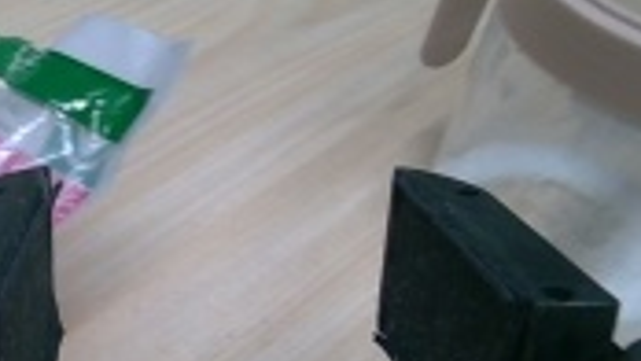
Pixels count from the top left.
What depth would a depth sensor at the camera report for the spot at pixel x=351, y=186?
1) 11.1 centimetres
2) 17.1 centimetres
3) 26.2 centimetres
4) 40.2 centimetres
3)

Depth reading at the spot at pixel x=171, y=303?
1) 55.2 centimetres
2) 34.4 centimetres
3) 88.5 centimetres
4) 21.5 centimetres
4)

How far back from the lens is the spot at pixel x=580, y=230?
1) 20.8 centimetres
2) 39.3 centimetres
1)

